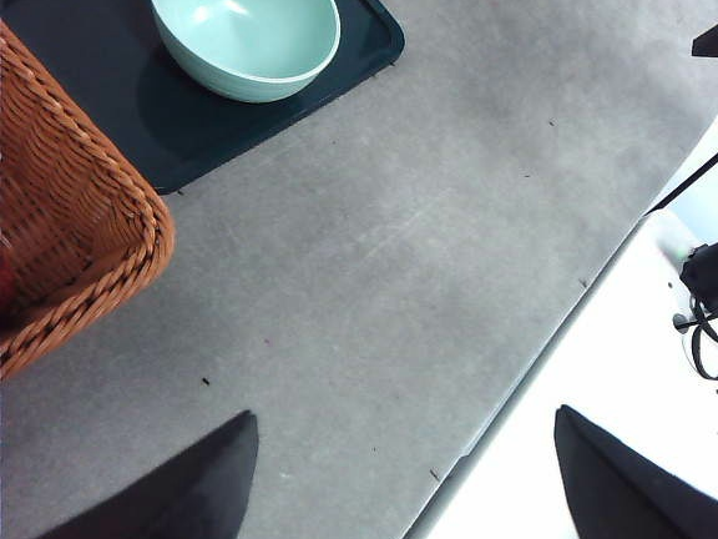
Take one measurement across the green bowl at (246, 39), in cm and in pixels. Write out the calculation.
Real size ≈ 10.9 cm
Opposite edges: (165, 45), (338, 45)
Size in the image = 338 − 165 = 173 px
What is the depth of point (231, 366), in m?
0.342
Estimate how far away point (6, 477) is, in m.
0.278
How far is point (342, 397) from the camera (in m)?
0.365
